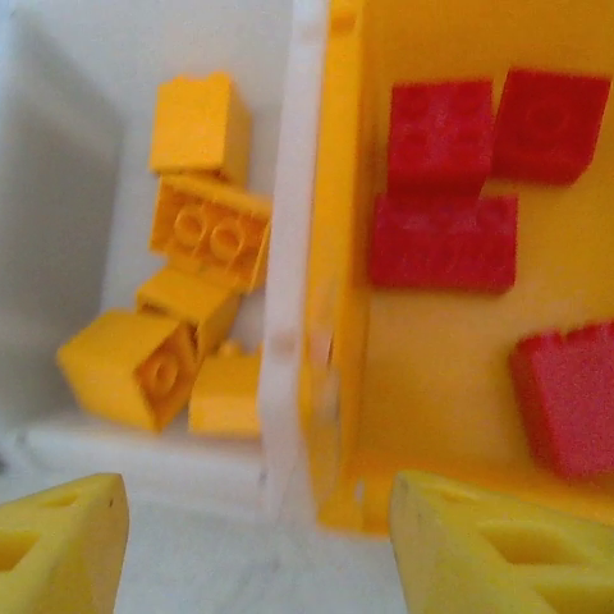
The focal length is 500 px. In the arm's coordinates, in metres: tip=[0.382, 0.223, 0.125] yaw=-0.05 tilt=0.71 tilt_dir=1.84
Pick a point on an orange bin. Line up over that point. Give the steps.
Orange bin: at (447, 385)
Going straight down, the gripper lands at: (301, 471)
Offset right in the picture ≈ 0.045 m
Offset up in the picture ≈ 0.025 m
Picture right, in the arm's axes = (cos(yaw), sin(yaw)) = (cos(-0.05), sin(-0.05)) = (0.999, -0.050)
Picture up, in the arm's axes = (-sin(yaw), cos(yaw)) = (0.050, 0.999)
Move = offset right × picture right + offset up × picture up = 0.045 × (0.999, -0.050) + 0.025 × (0.050, 0.999) = (0.046, 0.023) m
Goal = tip + move = (0.382, 0.223) + (0.046, 0.023) = (0.428, 0.246) m
Distance to move = √(0.046² + 0.023²) = 0.051 m
Lined up before the move (within 0.02 m)? 0.051 ≥ 0.02, so no
